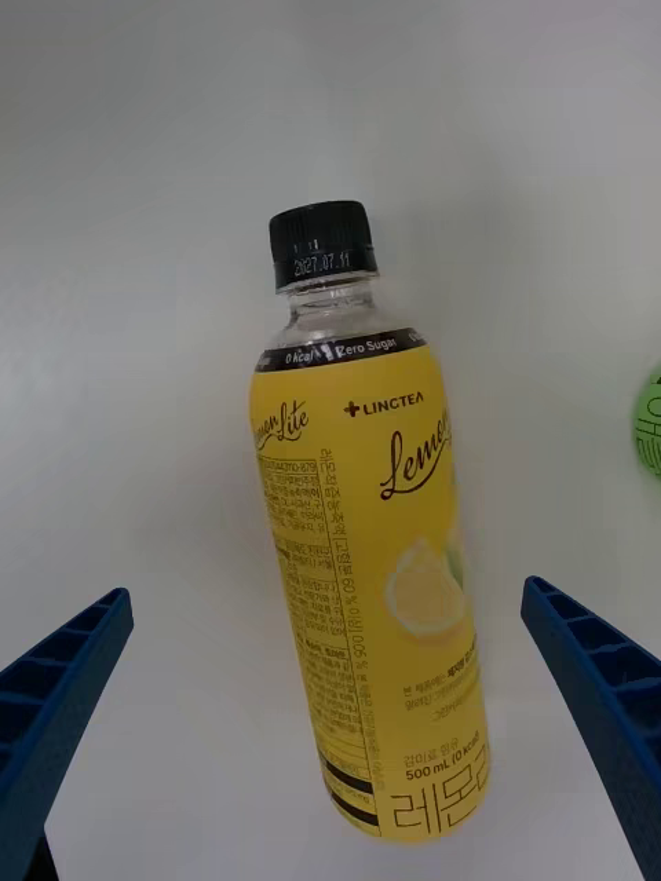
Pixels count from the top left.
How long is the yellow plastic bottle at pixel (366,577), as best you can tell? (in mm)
204mm

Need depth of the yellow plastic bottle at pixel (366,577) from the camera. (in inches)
6.1in

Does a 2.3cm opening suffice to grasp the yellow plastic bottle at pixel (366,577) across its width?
No

